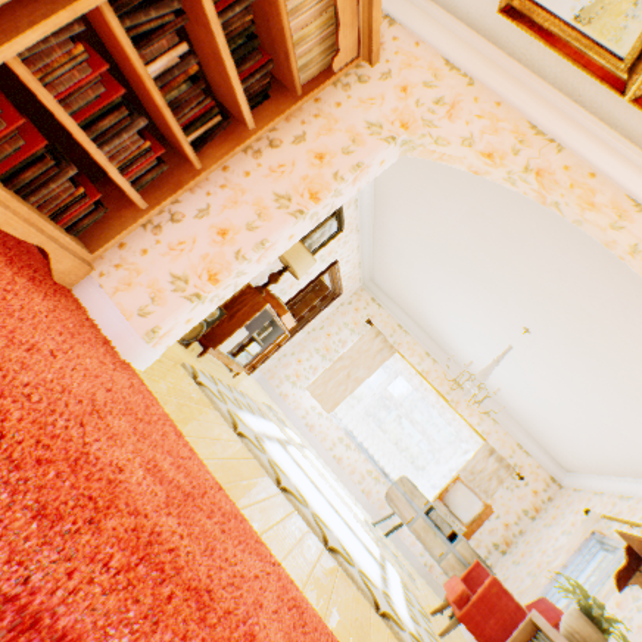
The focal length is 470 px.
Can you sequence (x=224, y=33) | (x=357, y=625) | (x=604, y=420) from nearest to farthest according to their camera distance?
(x=224, y=33), (x=357, y=625), (x=604, y=420)

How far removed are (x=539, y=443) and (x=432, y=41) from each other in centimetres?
789

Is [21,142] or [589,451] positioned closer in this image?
[21,142]

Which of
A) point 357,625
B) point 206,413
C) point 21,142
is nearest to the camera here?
point 21,142

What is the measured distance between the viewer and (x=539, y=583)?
6.42 m

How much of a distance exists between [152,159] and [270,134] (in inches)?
33.4

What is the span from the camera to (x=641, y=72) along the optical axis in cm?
233

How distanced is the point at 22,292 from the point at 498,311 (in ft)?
17.7

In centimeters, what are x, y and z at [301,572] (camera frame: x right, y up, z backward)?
(-10, -139, -280)

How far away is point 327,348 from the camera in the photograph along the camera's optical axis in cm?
993

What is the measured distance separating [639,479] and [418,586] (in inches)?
136

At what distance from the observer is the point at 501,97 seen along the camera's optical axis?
3.05 meters

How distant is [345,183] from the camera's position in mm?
3051

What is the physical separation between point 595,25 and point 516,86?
2.15 feet

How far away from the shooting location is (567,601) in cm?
6113

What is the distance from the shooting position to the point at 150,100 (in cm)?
244

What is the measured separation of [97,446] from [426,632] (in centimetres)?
412

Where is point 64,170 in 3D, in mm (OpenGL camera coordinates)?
(-1272, 763, -2386)

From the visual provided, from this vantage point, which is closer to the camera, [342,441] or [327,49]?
[327,49]

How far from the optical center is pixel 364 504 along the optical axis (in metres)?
9.08

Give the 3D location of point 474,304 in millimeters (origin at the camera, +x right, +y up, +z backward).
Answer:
(2218, 262, -6605)

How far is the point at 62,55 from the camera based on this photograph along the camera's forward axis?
1.96m

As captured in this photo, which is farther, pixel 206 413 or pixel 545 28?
pixel 206 413
